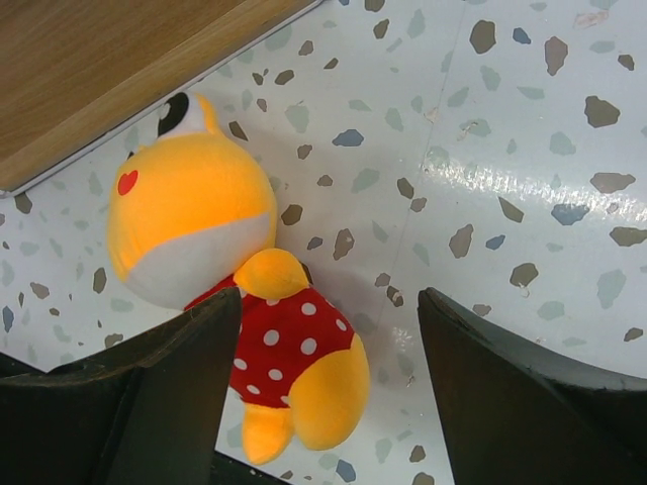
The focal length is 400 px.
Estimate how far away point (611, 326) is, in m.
0.217
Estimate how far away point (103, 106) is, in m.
0.283
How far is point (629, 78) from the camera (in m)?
0.211
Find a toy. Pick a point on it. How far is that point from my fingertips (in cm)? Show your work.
Where the fingertips would meet: pixel (327, 296), depth ≈ 14.9 cm
Toy: pixel (192, 214), depth ≈ 18.5 cm
Forward = object depth - fingertip depth = 18.5 - 14.9 = 3.6 cm
Right of the fingertips ≈ -6.3 cm
Down from the fingertips ≈ -3.4 cm
Straight-line distance = √(forward² + right² + down²) = √(3.6² + (-6.3)² + (-3.4)²) = 8.0 cm
